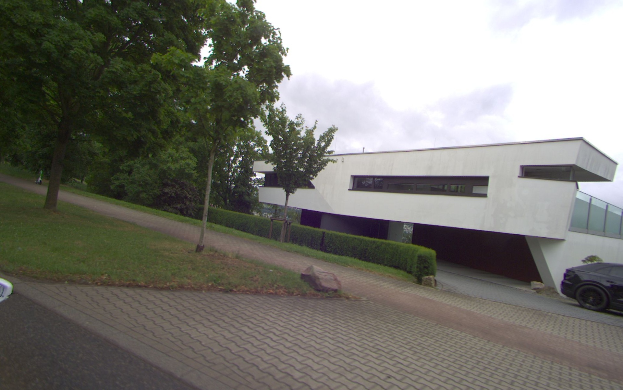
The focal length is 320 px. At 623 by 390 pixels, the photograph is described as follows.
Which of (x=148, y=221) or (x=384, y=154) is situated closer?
(x=148, y=221)

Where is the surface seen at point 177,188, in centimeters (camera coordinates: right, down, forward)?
(-1129, -117, 2659)

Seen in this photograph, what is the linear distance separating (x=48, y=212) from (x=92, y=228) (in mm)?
2694

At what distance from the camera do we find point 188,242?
9106 mm

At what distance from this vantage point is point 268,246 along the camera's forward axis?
11.6 meters

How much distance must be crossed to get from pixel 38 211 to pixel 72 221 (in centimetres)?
167

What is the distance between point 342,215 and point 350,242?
29.6ft

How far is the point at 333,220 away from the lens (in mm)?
25771

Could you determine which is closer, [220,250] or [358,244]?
[220,250]

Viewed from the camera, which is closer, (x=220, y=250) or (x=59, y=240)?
(x=59, y=240)

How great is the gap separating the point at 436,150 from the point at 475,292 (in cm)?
1158

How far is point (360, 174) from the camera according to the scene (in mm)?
23415

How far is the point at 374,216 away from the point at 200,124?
16.8 m

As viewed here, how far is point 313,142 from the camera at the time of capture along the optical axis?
13.5 m

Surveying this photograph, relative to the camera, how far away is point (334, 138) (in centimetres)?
1443

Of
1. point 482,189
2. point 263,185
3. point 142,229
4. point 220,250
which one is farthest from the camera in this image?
point 263,185

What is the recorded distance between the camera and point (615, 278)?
9.86 metres

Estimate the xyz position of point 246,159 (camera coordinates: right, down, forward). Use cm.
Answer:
(-841, -548, 4078)

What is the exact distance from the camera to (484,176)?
17022 mm

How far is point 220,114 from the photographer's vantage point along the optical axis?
6.94 metres

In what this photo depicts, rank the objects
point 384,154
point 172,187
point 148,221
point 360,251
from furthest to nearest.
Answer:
point 172,187
point 384,154
point 360,251
point 148,221

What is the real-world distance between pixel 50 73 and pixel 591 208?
2240 centimetres

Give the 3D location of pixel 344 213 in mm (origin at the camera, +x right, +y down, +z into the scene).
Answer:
(2396, 667, 24325)
